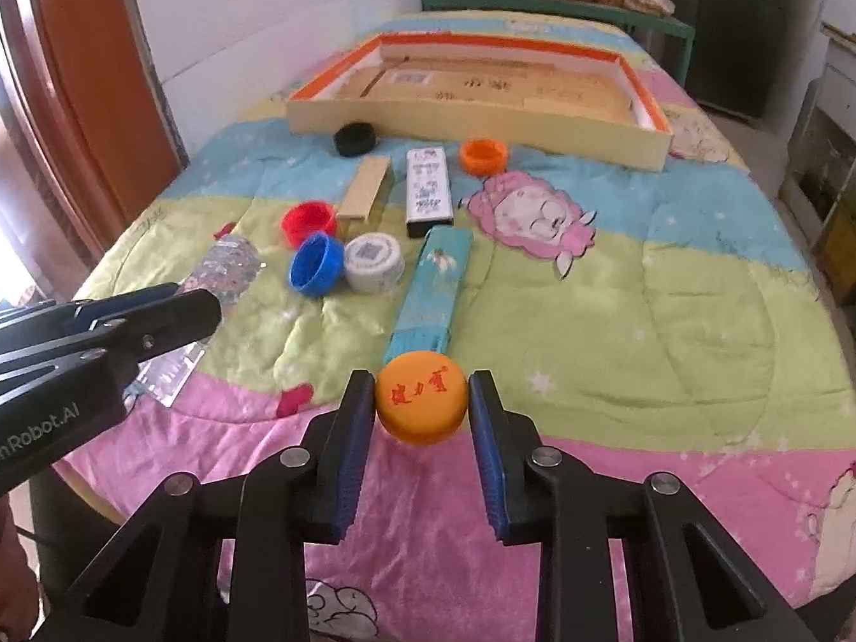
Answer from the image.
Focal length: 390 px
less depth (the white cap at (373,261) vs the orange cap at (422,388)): the orange cap
